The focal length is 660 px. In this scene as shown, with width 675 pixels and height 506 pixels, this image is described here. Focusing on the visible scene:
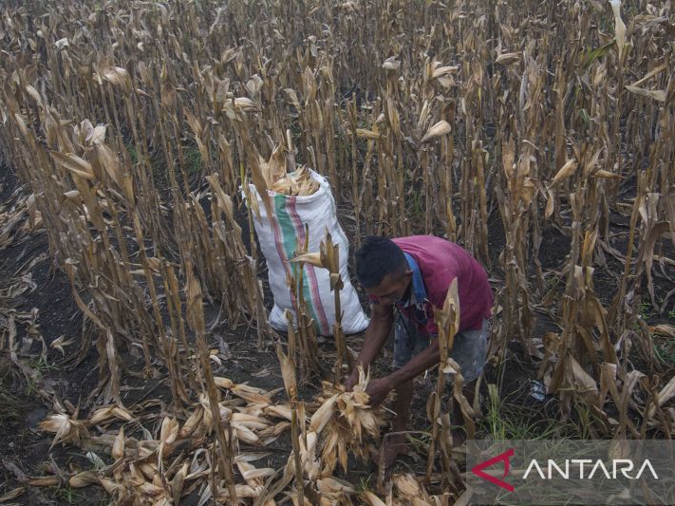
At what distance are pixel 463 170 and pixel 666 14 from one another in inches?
89.6

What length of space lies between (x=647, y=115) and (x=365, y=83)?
2723 millimetres

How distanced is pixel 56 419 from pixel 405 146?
2573 mm

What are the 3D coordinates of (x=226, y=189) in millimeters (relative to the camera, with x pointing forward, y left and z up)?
(3469, 581, 333)

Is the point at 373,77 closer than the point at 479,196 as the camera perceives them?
No

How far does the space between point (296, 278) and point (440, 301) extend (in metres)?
0.69

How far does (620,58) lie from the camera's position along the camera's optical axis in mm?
3039

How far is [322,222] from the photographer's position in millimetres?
3070

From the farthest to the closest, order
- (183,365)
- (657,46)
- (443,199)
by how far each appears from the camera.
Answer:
(657,46) → (443,199) → (183,365)

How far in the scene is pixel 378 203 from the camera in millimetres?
3613

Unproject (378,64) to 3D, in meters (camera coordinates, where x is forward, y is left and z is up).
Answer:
(4.98, -0.31, 1.43)

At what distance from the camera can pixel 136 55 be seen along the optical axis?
538cm

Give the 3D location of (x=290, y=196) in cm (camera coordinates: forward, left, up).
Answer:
(298, 21, 26)

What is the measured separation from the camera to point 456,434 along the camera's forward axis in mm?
2593

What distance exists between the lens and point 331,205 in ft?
10.3

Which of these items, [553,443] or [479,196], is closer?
[553,443]

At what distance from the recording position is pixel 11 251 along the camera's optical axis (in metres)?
4.47

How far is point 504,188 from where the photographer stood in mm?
3777

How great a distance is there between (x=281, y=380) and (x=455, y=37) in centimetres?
355

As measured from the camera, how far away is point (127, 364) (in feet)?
10.3

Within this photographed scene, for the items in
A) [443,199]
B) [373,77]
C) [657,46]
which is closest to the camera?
[443,199]

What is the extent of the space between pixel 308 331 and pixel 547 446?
105 cm
